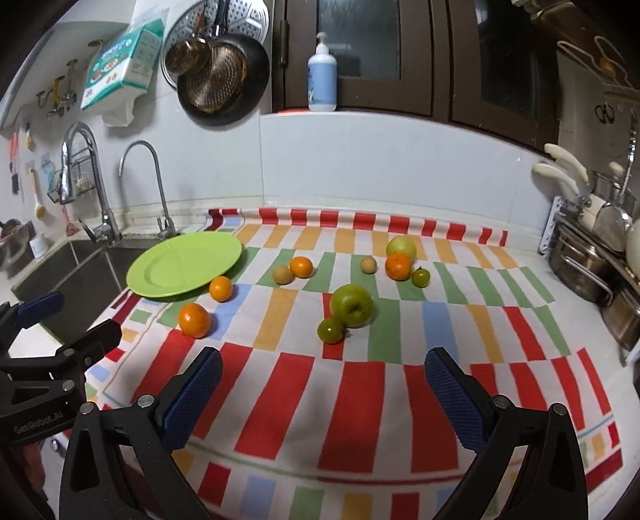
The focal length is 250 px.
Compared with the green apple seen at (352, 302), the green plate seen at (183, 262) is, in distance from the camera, farther.
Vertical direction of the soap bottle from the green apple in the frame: up
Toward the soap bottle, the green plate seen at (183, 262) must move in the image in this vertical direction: up.
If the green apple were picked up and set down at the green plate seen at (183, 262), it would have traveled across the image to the left.
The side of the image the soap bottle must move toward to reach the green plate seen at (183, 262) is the left.
